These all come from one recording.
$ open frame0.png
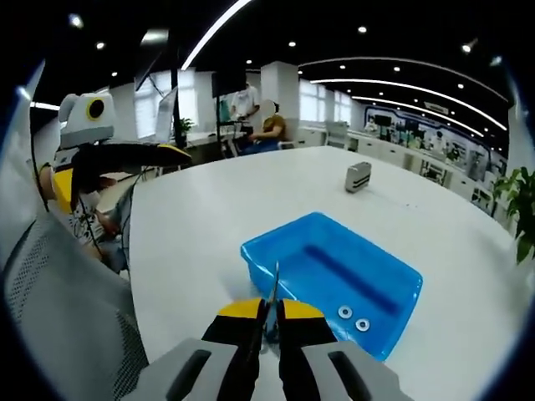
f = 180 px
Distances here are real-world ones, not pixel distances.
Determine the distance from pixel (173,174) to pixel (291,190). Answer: 45.1 cm
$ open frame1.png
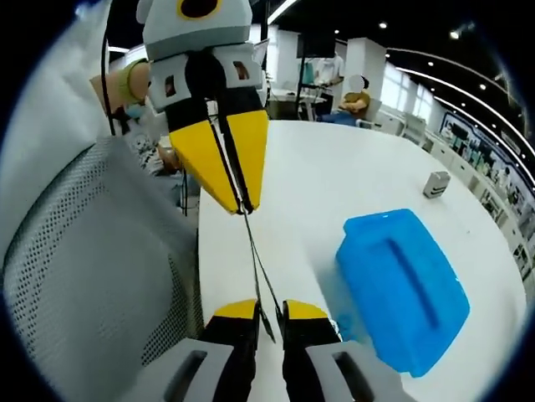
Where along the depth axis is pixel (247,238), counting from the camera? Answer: 20.8 cm
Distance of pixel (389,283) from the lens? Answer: 16.0 cm
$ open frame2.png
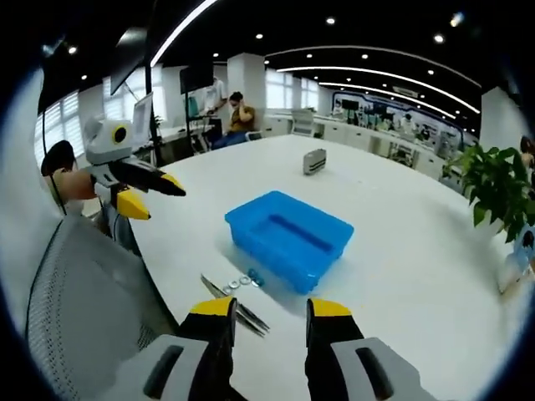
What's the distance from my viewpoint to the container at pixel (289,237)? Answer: 30.4 cm
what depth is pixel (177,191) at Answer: 23.0 cm
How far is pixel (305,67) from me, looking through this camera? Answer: 372.0 cm
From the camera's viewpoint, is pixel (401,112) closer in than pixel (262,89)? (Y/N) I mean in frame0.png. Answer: N
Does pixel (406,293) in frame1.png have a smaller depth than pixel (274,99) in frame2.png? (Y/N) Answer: Y
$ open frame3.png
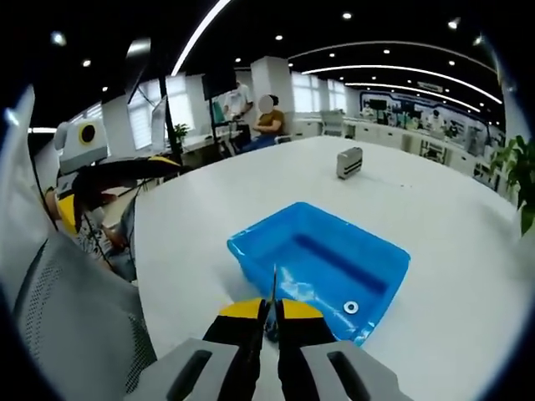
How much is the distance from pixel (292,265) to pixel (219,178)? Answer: 41.5 cm
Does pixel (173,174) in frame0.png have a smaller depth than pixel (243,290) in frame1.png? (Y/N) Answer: N
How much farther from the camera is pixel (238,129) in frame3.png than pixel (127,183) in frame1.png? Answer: 208.6 cm
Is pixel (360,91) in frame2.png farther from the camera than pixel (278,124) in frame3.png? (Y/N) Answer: Y
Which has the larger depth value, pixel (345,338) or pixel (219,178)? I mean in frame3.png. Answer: Pixel (219,178)
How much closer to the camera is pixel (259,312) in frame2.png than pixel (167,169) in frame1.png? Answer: 54.2 cm
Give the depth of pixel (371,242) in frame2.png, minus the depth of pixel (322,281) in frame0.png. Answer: 9.9 cm
